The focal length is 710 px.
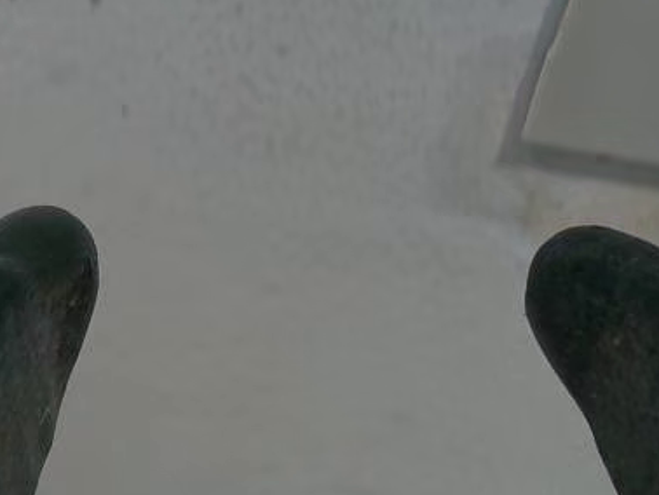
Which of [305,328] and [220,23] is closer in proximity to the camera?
[220,23]

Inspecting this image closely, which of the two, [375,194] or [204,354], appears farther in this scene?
[204,354]

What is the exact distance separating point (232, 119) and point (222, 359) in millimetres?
90

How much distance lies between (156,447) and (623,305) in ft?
0.737

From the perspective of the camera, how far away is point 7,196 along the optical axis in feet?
0.728

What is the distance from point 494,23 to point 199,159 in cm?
9.5

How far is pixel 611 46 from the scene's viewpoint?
7.62 inches

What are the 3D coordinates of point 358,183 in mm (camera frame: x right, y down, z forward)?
(8, -20, 217)

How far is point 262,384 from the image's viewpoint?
256 mm

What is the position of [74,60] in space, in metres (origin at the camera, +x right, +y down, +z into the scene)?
(-0.076, -0.055, 0.200)

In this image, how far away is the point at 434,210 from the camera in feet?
0.725

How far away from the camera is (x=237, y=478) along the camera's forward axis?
0.280m

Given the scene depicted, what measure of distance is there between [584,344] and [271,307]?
6.12 inches

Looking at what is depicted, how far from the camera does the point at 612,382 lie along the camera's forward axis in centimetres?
8.8

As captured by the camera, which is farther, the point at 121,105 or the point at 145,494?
the point at 145,494

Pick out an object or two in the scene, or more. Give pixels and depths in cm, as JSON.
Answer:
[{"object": "speckled grey wall", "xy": [227, 32], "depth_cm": 19.5}]

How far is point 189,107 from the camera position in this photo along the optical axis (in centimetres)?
20.6

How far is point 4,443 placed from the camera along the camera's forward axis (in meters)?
0.070
